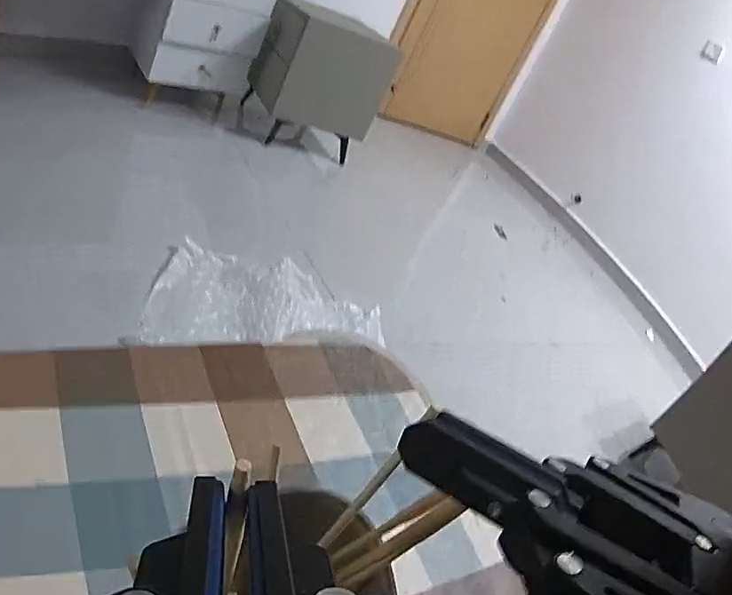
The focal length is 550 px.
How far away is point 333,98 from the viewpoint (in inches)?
67.85

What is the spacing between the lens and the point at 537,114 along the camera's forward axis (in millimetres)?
2955

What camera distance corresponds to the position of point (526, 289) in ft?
6.168

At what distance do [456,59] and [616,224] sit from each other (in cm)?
116.3

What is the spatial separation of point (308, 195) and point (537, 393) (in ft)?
2.812

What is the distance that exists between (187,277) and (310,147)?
1.025 meters

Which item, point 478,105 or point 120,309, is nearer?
point 120,309

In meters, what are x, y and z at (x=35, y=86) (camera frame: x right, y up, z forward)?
(-1.010, 0.727, 1.448)

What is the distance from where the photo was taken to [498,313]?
1.618 meters

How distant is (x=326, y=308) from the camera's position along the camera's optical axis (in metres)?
1.157

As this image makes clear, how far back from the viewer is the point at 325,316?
1.127 m

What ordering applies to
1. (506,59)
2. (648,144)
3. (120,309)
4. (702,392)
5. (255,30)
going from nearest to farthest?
(120,309) → (702,392) → (255,30) → (648,144) → (506,59)

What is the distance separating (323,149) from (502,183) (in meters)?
1.268

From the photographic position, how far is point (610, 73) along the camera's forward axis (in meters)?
2.572

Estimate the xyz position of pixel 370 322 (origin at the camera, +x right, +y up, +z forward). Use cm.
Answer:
(1.1, -5.5, 119.9)

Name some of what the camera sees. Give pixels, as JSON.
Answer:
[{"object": "clear plastic sheet", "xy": [252, 301]}, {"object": "wooden chopstick", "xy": [241, 472]}]

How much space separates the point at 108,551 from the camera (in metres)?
0.281

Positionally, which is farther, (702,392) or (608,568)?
(702,392)
